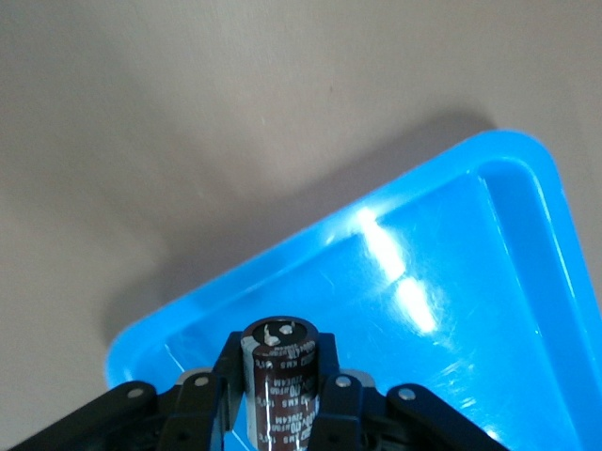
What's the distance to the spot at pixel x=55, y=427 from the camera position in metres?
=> 0.095 meters
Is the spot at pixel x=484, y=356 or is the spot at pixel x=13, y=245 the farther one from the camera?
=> The spot at pixel x=484, y=356
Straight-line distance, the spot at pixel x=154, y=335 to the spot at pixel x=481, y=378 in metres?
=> 0.214 meters
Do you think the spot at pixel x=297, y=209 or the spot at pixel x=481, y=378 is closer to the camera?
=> The spot at pixel x=297, y=209
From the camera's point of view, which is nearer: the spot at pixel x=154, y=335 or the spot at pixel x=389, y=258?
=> The spot at pixel x=154, y=335
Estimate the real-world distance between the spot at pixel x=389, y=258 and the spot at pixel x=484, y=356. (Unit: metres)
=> 0.103 meters
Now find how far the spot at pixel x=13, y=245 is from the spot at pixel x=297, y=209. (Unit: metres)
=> 0.153 meters
